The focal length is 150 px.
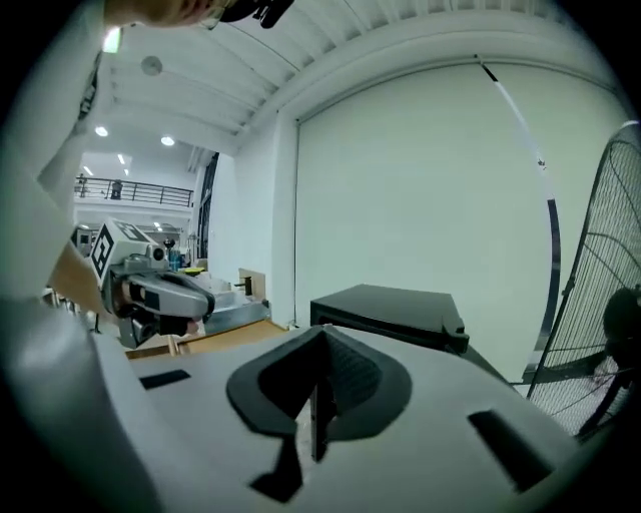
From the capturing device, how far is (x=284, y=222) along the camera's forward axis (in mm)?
1294

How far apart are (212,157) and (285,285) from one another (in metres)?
6.986

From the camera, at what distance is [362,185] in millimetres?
944

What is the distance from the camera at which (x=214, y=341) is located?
0.729 metres

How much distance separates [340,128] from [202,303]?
1.449 m

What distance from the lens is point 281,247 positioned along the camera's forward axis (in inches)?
50.23

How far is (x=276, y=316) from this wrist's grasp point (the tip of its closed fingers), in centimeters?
128.0

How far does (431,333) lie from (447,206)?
0.711m

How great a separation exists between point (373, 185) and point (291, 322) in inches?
51.69

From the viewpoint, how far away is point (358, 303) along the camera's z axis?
436mm

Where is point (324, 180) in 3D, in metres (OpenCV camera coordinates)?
(0.026, -0.571, 1.143)

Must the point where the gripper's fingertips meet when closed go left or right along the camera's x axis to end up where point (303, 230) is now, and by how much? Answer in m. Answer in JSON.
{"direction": "left", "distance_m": 0.137}

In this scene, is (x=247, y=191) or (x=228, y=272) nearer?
(x=247, y=191)

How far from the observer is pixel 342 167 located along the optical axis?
104.1cm

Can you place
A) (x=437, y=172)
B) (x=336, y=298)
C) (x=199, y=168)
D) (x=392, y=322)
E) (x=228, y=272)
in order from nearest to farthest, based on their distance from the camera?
(x=392, y=322) → (x=336, y=298) → (x=437, y=172) → (x=228, y=272) → (x=199, y=168)

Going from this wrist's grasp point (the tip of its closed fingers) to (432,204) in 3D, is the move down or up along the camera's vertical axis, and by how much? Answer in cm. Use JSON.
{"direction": "up", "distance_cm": 30.5}

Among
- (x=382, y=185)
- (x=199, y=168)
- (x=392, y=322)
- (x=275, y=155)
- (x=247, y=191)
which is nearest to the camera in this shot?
(x=392, y=322)

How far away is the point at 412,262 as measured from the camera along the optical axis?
0.754 meters

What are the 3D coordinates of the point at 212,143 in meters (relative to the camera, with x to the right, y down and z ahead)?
(-1.627, -1.631, 1.689)

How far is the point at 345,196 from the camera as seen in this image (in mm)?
1024

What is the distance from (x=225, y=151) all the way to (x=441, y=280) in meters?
2.984

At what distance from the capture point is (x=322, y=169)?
1.157 meters

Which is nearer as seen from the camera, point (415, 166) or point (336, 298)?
point (336, 298)

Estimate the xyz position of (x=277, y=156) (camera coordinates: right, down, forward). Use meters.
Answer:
(-0.397, -0.881, 1.235)

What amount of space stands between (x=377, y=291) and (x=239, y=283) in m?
1.587

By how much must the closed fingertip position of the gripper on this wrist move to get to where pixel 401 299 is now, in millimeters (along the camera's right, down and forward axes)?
(278, 107, 355)
